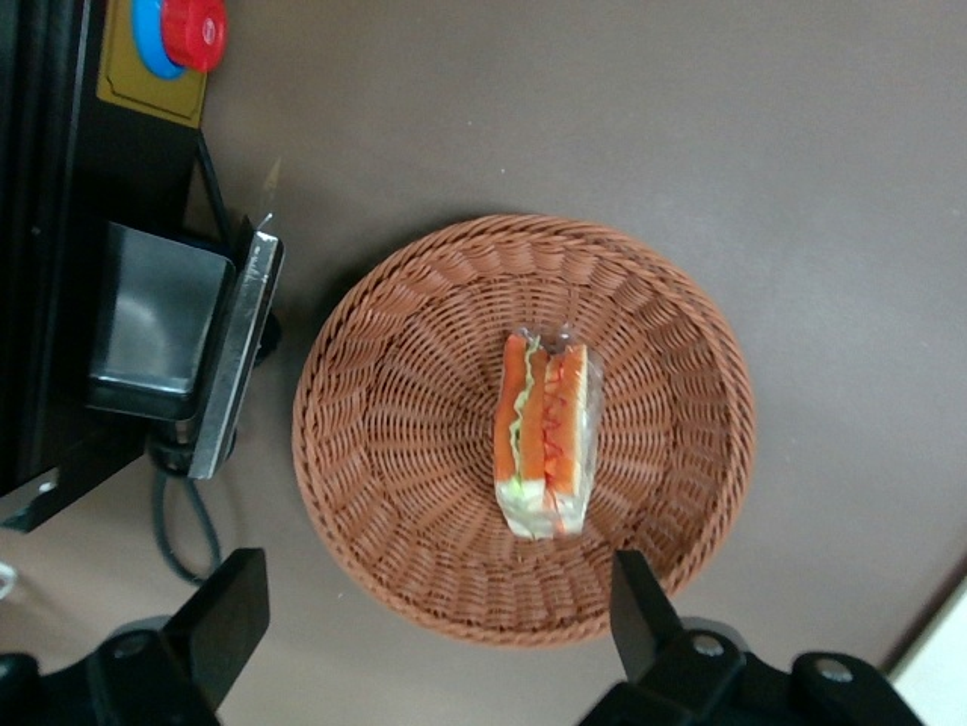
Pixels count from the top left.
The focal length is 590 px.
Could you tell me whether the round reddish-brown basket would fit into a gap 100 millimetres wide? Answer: no
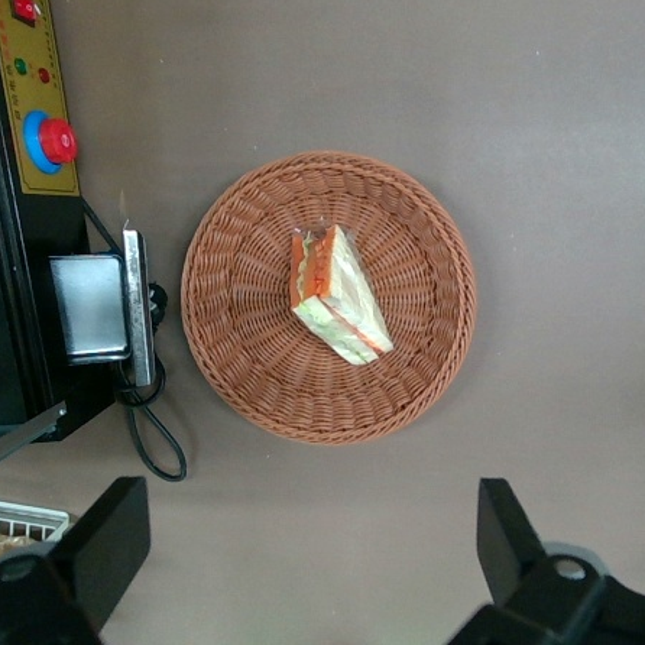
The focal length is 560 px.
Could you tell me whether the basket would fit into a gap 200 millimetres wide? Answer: no
